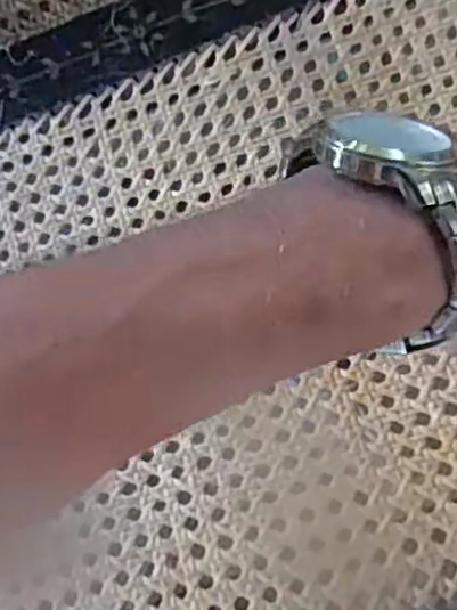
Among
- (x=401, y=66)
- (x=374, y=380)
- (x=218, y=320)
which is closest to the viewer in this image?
(x=218, y=320)

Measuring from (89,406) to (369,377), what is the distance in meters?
0.196

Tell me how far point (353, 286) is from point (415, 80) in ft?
0.770

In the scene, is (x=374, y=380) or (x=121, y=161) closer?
(x=374, y=380)

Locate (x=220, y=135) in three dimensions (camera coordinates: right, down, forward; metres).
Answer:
(-0.004, -0.091, 0.408)

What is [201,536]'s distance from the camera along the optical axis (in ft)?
1.153

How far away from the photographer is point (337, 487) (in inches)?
13.40

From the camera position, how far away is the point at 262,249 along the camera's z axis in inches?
7.58

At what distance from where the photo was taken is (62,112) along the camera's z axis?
0.438 meters

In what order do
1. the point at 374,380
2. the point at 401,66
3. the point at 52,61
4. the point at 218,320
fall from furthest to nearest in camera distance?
the point at 52,61 → the point at 401,66 → the point at 374,380 → the point at 218,320

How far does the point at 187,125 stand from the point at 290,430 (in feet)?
0.571

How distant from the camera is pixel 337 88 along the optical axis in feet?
1.304

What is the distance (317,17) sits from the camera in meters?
0.411

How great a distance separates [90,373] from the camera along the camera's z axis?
181mm

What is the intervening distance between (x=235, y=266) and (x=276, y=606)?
202 mm

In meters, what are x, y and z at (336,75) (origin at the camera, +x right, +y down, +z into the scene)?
(0.058, -0.122, 0.400)

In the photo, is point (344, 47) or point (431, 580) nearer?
point (431, 580)

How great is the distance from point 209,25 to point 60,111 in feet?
0.319

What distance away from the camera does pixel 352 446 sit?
13.56 inches

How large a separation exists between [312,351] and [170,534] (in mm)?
193

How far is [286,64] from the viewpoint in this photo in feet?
1.343

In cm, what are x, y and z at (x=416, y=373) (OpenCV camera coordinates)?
(8.6, 3.1, 34.7)
